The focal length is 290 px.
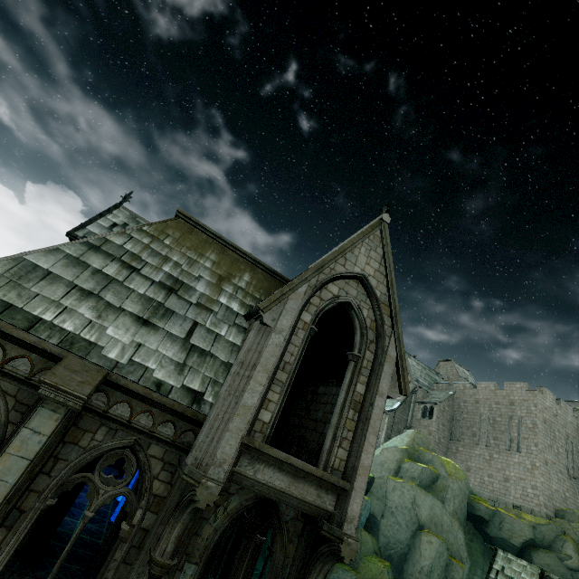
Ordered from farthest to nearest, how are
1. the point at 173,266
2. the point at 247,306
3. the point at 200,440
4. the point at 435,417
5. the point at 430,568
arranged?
the point at 435,417 → the point at 430,568 → the point at 247,306 → the point at 173,266 → the point at 200,440

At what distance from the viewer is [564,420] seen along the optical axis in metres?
31.2

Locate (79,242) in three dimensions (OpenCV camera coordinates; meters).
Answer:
(-5.98, -1.32, 8.23)

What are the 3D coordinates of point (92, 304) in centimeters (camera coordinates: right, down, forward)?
(-503, 38, 741)

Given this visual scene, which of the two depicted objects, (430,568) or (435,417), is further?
(435,417)

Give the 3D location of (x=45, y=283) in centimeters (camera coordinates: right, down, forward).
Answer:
(-596, -14, 707)

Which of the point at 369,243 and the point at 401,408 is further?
the point at 401,408

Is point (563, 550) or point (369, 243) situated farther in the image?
point (563, 550)

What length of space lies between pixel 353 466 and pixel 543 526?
27286 mm

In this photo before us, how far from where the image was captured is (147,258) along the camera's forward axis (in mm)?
9227

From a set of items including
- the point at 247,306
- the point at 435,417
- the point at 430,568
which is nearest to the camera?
the point at 247,306

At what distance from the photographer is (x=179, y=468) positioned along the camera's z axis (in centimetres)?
667

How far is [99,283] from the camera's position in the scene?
784 centimetres

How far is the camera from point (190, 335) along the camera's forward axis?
8453mm

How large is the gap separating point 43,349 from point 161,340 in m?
2.44

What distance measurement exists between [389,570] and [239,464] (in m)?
21.0

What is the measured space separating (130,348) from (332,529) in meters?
6.57

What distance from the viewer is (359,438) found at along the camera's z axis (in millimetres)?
7973

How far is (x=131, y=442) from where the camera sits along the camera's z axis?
267 inches

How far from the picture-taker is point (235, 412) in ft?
22.0

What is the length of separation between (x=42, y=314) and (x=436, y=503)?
28486 mm

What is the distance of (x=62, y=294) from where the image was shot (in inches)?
281

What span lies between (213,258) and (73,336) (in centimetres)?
526
